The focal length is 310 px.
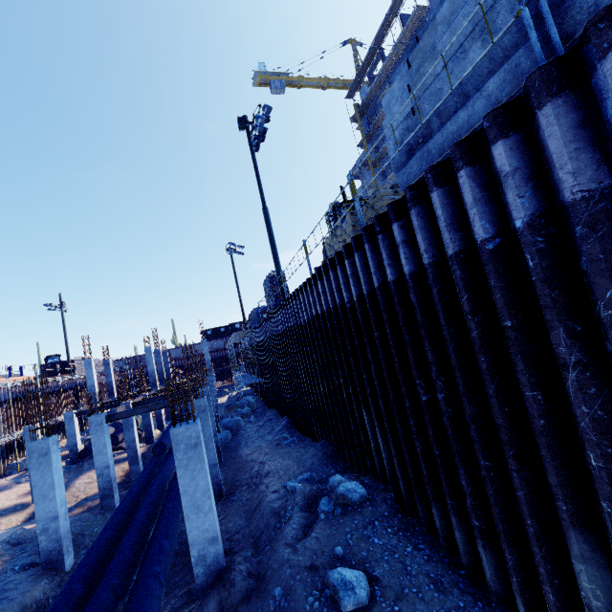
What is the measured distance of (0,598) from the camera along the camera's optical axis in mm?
8641

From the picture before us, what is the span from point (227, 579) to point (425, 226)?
7913 millimetres

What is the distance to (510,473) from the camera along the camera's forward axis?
385 centimetres

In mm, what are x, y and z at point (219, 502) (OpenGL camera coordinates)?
(-3140, -7129, -11102)

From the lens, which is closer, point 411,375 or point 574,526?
point 574,526

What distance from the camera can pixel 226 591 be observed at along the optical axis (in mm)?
6105

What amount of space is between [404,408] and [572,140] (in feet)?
16.0

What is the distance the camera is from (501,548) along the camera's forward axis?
439 centimetres

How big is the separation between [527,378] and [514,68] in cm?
359

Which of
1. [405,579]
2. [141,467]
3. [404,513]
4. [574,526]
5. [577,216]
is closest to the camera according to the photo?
[577,216]

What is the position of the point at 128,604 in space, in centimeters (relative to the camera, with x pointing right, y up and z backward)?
(-336, -566, -580)

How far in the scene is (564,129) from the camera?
8.84 feet

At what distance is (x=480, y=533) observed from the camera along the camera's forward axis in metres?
4.56

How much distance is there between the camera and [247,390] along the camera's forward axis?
34.2 metres

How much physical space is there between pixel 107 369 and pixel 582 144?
38.8 m

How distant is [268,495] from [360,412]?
12.7ft

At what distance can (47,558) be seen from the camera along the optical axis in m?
9.61

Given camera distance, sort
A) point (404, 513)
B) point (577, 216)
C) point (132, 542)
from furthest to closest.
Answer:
point (132, 542)
point (404, 513)
point (577, 216)

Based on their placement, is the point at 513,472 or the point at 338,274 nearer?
the point at 513,472

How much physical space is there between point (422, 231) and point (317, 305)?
5.07 m

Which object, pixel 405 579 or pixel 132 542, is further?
pixel 132 542

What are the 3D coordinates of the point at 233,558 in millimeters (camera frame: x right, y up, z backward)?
(-1642, -5754, -6961)

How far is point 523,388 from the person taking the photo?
11.4 ft
